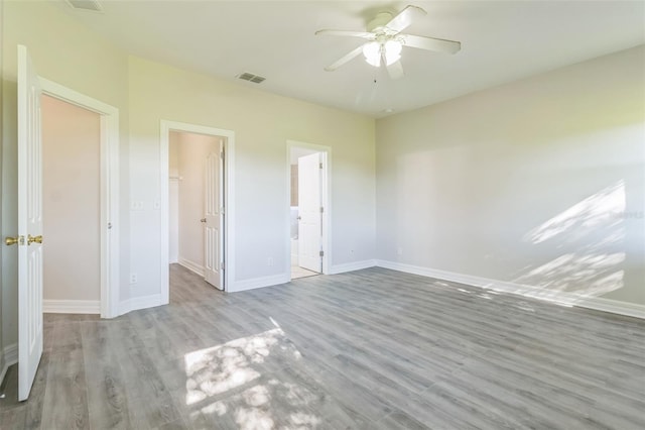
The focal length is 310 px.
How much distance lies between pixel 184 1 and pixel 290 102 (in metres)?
2.42

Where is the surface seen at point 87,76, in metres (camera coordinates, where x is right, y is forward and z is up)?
(-2.25, 2.92, 1.32)

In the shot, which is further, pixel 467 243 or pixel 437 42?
pixel 467 243

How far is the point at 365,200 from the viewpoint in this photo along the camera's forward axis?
5.90 meters

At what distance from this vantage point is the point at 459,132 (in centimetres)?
477

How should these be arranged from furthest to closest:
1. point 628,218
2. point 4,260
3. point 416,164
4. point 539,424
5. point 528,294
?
1. point 416,164
2. point 528,294
3. point 628,218
4. point 4,260
5. point 539,424

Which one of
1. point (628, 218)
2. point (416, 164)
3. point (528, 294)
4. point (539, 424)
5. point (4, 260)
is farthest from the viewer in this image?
point (416, 164)

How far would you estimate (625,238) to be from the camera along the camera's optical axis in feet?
11.0

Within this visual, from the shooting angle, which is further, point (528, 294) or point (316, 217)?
point (316, 217)

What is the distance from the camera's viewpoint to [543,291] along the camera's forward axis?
3938 millimetres

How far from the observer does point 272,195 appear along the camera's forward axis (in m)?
4.67

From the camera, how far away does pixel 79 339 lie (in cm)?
272

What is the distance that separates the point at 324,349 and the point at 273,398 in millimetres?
728

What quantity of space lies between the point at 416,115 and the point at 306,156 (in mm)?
2103

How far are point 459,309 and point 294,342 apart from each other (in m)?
2.03

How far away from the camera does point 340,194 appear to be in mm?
5543

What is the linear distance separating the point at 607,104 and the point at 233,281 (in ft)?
16.5

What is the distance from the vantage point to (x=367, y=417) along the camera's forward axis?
1.75 meters

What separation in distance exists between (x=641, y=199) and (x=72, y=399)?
17.4 ft

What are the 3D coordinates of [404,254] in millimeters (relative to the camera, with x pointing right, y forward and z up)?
(1485, 5539, -720)

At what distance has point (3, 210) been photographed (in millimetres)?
2188

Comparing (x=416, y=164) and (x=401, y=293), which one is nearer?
(x=401, y=293)

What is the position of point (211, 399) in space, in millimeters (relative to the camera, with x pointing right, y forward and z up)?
(-693, 1907, -1145)
